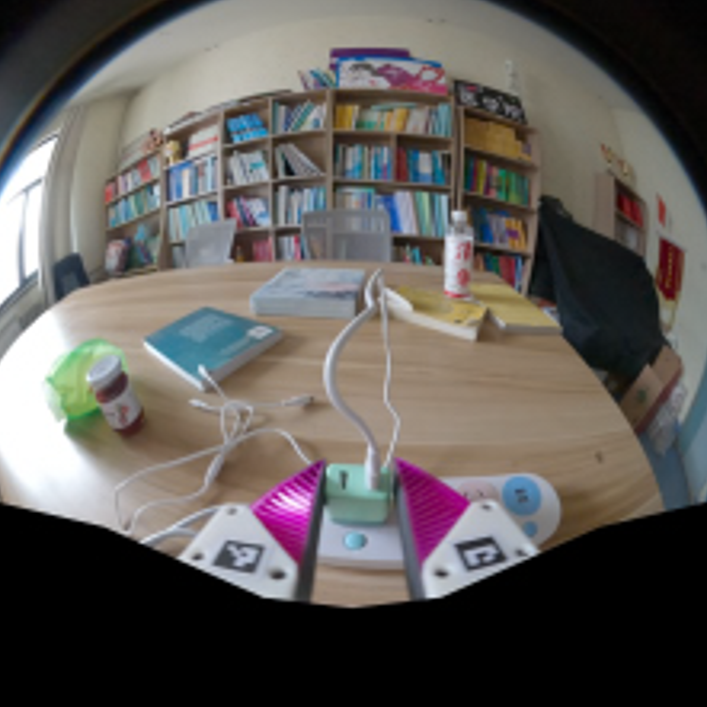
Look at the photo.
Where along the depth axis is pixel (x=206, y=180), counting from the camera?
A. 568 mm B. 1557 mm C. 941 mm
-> B
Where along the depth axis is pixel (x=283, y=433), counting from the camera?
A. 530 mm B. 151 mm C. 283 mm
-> C
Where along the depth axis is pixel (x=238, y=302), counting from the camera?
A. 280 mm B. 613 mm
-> B
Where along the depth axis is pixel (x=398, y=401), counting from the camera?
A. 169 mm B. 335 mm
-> B
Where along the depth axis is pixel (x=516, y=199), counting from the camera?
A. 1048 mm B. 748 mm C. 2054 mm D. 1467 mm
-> D
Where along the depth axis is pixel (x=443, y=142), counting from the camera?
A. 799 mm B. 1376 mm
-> B
